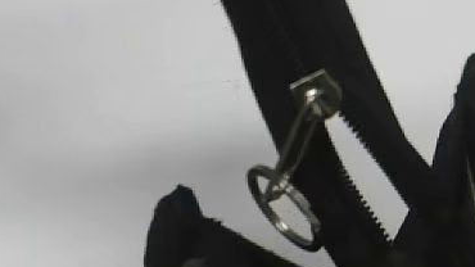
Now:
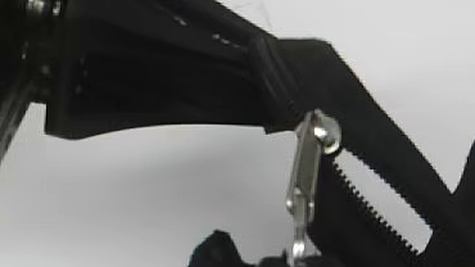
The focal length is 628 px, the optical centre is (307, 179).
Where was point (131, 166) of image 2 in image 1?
[126, 152]
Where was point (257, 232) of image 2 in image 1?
[246, 221]
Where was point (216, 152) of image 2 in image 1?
[210, 141]
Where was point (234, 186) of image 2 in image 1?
[226, 175]
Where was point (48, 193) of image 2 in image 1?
[43, 175]
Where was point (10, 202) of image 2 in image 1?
[6, 182]
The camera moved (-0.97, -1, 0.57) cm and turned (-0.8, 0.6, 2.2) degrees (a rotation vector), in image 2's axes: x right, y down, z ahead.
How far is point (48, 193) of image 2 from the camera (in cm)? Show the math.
In image 1: (43, 175)
Lens distortion: small
Without the rotation = (43, 175) rotated by (0.8, -0.6, -2.2) degrees = (35, 177)
Disparity in y = 177 − 193 = -16 px
Pixels from centre = 177 − 179 = -2 px
Depth = (focal length × move down − pixels from centre × move ahead) / disparity = (628 × (-1) − (-2) × 0.57) / (-16) = (-628 − (-1.14)) / (-16) = -626.86 / (-16) = 39.2 cm
